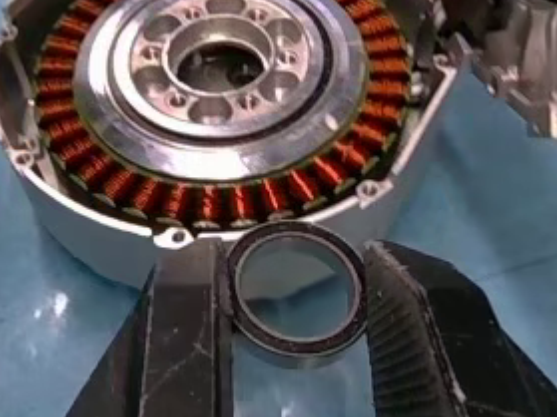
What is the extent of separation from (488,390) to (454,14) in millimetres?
96

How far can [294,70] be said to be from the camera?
0.510ft

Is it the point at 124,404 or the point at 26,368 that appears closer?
the point at 124,404

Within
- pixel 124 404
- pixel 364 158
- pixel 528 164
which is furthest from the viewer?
pixel 528 164

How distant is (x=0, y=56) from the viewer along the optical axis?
154 mm

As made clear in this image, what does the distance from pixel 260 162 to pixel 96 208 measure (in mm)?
32

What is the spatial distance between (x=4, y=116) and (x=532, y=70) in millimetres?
95

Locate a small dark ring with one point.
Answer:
(298, 296)

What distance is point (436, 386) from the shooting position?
74mm

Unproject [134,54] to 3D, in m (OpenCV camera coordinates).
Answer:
(-0.029, -0.031, 0.158)

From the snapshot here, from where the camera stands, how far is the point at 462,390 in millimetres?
71

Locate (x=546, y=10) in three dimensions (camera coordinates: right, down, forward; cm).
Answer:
(4.1, -3.1, 12.5)

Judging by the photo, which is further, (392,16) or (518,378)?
(392,16)

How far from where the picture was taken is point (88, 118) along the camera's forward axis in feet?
0.495

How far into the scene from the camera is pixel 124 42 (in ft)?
0.524

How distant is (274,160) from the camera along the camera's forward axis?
0.144 meters

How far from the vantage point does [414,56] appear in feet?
0.552

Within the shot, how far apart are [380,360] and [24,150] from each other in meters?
0.080
